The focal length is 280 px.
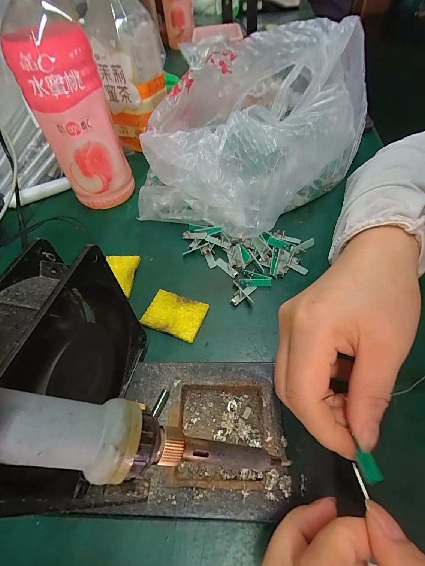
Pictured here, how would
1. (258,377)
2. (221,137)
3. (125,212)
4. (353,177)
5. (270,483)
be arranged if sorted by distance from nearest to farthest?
(270,483), (258,377), (221,137), (353,177), (125,212)

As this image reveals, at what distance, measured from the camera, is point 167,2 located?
744 mm

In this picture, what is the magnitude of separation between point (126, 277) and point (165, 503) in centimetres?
20.2

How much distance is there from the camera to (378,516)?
0.127 meters

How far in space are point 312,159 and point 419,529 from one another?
0.969 feet

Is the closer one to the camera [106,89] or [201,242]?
[201,242]

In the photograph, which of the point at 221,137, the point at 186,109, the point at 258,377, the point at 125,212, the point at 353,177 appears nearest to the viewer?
the point at 258,377

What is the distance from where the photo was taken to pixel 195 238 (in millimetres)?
331

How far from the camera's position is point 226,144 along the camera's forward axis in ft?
0.856

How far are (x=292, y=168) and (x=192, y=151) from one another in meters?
0.100

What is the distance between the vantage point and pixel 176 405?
213 millimetres

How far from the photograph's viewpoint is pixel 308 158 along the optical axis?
27.7 cm

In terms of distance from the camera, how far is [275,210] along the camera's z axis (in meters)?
0.299

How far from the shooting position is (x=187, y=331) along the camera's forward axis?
0.260 metres

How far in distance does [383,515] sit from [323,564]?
3.9 cm

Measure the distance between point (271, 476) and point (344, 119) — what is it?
33.1 cm

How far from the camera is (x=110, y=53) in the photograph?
0.366 metres

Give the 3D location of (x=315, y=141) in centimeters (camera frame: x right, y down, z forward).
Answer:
(9.8, -13.5, 26.9)

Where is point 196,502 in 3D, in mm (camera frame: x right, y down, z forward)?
(-10, 139, 178)

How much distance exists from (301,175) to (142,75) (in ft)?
1.034

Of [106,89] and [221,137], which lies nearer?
[221,137]

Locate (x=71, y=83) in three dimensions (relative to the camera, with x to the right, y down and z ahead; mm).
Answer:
(-137, -194, 273)

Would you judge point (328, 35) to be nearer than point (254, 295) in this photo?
No
